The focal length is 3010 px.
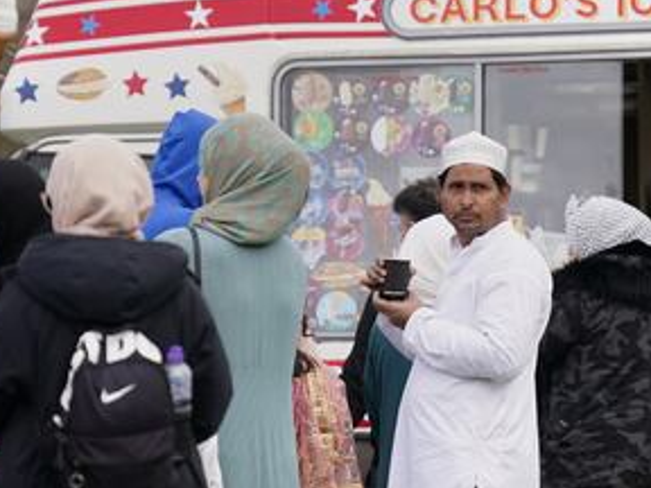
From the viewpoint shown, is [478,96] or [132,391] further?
[478,96]

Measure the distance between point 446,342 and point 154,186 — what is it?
1011 mm

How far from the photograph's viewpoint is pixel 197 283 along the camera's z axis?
779 cm

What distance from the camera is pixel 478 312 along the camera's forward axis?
27.2ft

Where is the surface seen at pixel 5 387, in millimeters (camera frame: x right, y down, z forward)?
(-725, 325, 6825)

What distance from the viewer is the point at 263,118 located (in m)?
8.11

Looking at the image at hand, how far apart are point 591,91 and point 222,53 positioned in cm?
141

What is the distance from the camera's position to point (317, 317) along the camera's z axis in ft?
37.2

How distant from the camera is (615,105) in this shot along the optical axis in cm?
1141

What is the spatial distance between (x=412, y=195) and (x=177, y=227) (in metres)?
2.04

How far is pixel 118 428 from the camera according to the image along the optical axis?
668 cm

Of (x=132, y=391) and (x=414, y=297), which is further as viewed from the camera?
(x=414, y=297)

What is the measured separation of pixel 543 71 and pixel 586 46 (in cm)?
20

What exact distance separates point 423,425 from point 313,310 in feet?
9.97

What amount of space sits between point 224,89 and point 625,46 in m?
1.52

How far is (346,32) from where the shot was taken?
1145 centimetres

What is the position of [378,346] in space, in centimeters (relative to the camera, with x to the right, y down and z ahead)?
(17, 33, 954)

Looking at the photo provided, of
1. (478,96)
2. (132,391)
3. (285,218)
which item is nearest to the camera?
(132,391)

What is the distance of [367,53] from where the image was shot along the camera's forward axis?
11.4 m

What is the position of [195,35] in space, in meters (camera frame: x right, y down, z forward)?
(-0.50, -0.80, 11.56)

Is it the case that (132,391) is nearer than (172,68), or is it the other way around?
(132,391)

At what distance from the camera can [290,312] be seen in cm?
806

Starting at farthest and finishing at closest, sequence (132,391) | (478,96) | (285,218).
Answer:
(478,96), (285,218), (132,391)
